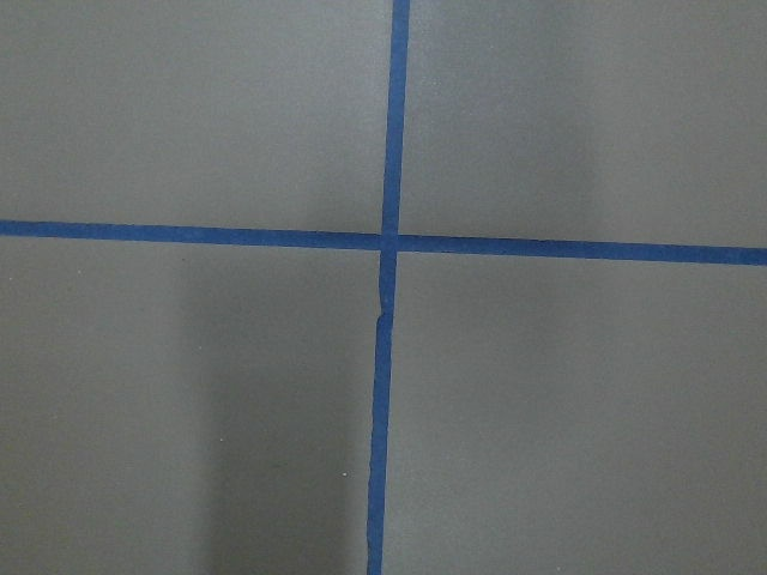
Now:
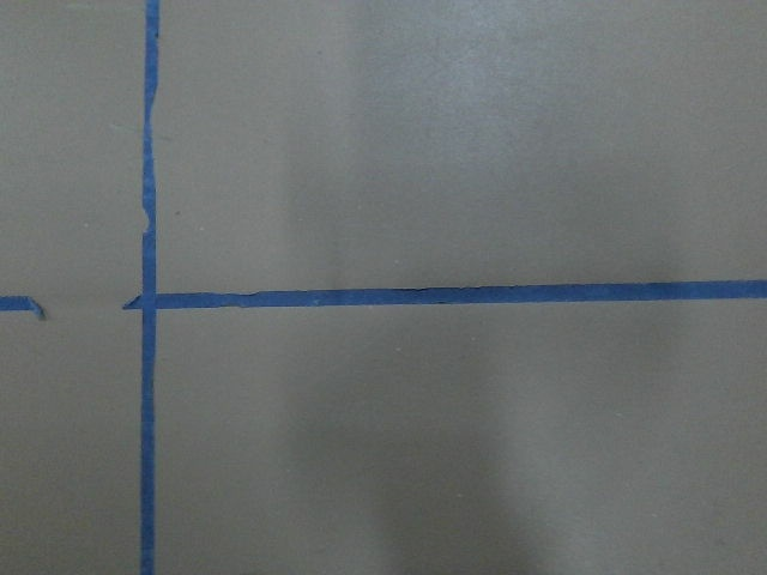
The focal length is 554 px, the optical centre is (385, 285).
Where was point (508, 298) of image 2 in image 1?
[120, 236]
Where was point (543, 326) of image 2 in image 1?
[150, 264]
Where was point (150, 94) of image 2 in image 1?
out of view
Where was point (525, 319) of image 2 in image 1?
[134, 256]
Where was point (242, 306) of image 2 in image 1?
out of view
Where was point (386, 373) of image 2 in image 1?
[5, 301]
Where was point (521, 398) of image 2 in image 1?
[125, 330]
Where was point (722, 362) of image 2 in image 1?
[301, 306]
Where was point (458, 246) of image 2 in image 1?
[79, 183]
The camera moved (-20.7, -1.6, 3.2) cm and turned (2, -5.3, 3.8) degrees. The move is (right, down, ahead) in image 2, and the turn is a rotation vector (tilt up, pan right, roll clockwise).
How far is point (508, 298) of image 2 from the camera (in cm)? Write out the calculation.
Same point in image 1: (120, 236)
Lens distortion: small
With the camera's turn undone = (120, 236) rotated by (-2, 5.3, -3.8) degrees = (179, 272)
Parallax in x = 179 - 508 = -329 px
Pixels from centre = 179 - 385 = -206 px
Depth = (focal length * move right - pixels from centre * move ahead) / parallax = (554 * (-20.7) - (-206) * 3.2) / (-329) = (-11467.8 - (-659.2)) / (-329) = -10808.6 / (-329) = 32.9 cm
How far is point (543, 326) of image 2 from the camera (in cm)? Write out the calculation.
Same point in image 1: (150, 264)
Lens distortion: small
With the camera's turn undone = (150, 264) rotated by (-2, 5.3, -3.8) degrees = (208, 297)
Parallax in x = 208 - 543 = -335 px
Pixels from centre = 208 - 385 = -177 px
Depth = (focal length * move right - pixels from centre * move ahead) / parallax = (554 * (-20.7) - (-177) * 3.2) / (-335) = (-11467.8 - (-566.4)) / (-335) = -10901.4 / (-335) = 32.5 cm
